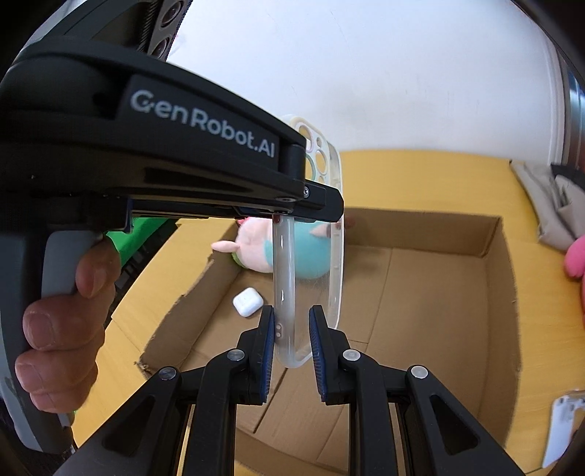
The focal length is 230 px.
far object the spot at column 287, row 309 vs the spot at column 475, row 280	the spot at column 475, row 280
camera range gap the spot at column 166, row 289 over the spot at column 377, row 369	41 cm
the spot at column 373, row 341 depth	25 cm
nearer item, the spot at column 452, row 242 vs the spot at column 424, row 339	the spot at column 424, row 339
